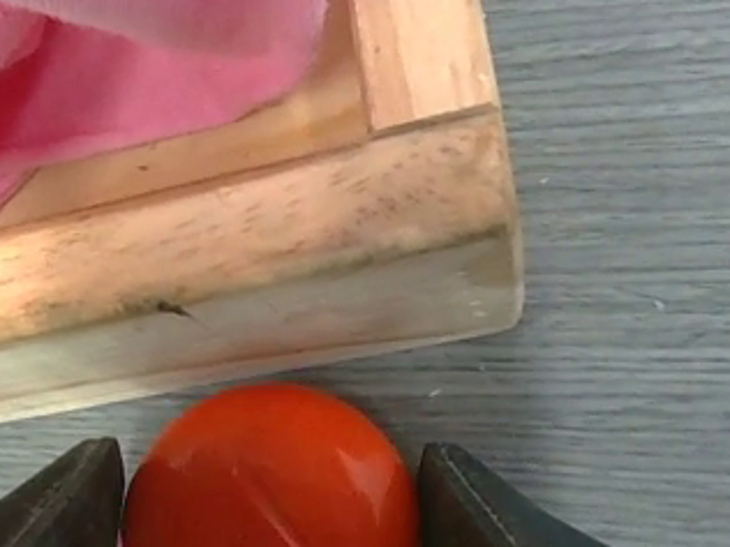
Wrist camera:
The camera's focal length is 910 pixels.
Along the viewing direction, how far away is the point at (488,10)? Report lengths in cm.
17.0 centimetres
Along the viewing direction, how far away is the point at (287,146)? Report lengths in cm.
12.3 centimetres
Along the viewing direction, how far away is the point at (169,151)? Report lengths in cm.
12.7 centimetres
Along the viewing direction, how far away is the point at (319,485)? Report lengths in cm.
13.1 centimetres
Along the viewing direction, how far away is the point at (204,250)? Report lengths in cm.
10.7 centimetres
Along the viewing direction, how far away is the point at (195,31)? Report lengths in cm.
10.2 centimetres
